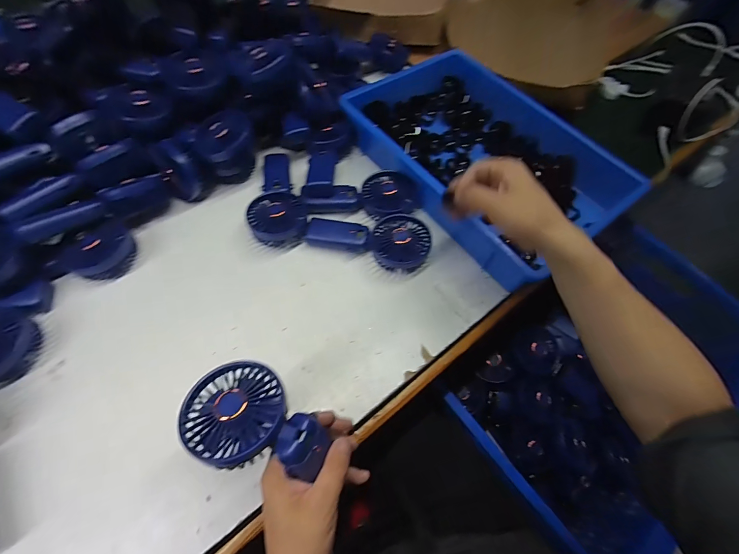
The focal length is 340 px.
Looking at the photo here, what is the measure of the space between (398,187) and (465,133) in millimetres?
217

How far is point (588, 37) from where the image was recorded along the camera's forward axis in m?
0.90

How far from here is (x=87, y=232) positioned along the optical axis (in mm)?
463

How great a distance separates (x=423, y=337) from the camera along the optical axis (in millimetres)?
470

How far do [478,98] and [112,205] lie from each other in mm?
665

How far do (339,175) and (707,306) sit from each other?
0.85 metres

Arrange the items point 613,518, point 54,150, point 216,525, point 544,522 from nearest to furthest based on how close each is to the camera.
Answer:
point 216,525 < point 54,150 < point 544,522 < point 613,518

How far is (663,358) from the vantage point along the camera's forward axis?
0.31 meters

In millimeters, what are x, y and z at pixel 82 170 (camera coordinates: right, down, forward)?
(-382, -142, 457)

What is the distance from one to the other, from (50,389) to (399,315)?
17.17 inches

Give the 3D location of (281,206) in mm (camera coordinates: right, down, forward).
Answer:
(-130, -104, 508)

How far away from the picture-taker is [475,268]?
1.682 feet

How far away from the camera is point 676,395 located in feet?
1.02

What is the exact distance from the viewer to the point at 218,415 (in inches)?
11.35

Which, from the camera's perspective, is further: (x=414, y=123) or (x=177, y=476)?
(x=414, y=123)

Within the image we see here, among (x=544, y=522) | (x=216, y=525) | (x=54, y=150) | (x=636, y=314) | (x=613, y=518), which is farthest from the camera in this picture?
(x=613, y=518)

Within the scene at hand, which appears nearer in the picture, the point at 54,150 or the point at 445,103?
the point at 54,150

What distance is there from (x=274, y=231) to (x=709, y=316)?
37.57 inches

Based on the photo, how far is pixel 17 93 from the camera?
1.525ft

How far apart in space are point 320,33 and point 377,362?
2.054 feet

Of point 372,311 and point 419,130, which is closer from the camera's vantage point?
point 372,311

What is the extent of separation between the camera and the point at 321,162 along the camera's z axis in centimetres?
54.9

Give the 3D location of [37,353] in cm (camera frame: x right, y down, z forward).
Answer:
(-41.3, 9.5, 42.7)
